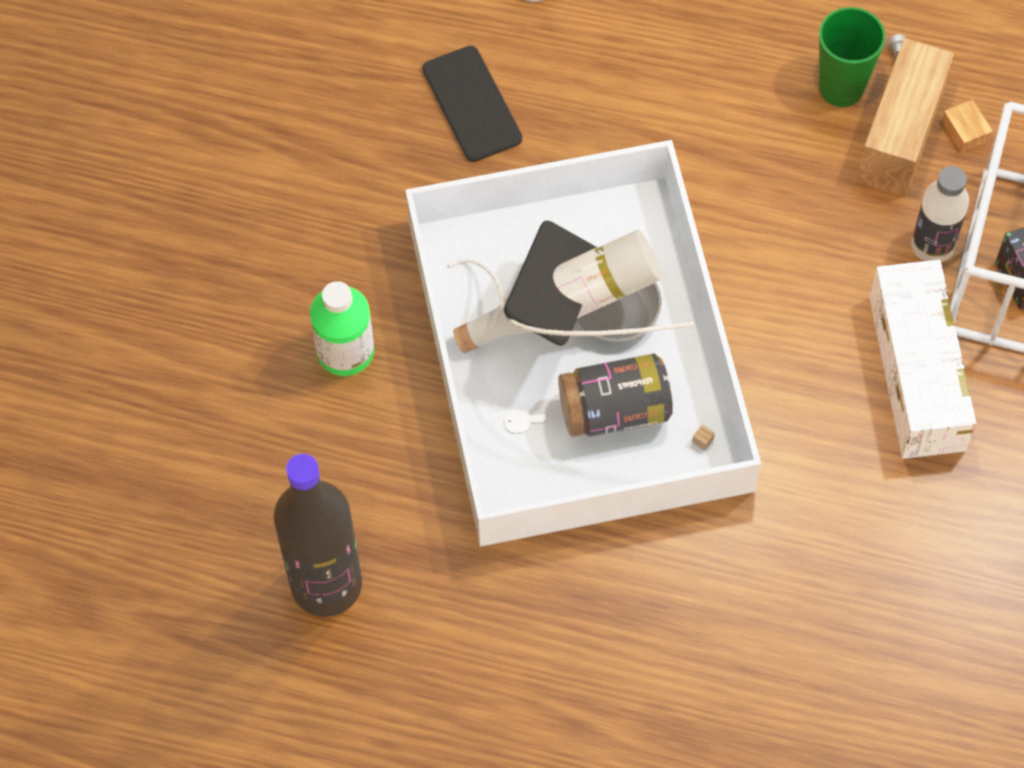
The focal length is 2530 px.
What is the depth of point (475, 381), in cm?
275.5
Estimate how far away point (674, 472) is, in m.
2.706
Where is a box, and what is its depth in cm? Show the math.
Position in the image: (922, 359)
Opposite edges: (903, 264), (941, 453)
Size in the image = sqrt((941 - 903)^2 + (453 - 264)^2) = 193 px
True size: about 20.9 cm
Distance = focal length * true size / size in the image = 2530 * 20.9 / 193 = 274.0 cm
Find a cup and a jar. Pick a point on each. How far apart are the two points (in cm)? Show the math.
Cup: at (848, 54), depth: about 289.8 cm
Jar: at (616, 396), depth: about 266.7 cm
Offset across the image: about 47.9 cm
Depth offset = 289.8 - 266.7 = 23.1 cm
Distance = sqrt(offset across the image^2 + depth offset^2) = sqrt(47.9^2 + 23.1^2) = 53.2 cm
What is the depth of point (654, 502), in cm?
266.6
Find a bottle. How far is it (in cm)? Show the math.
Position in the image: (941, 216)
Opposite edges: (920, 208), (963, 220)
Size in the image = sqrt((963 - 920)^2 + (220 - 208)^2) = 45 px
True size: about 4.8 cm
Distance = focal length * true size / size in the image = 2530 * 4.8 / 45 = 269.9 cm
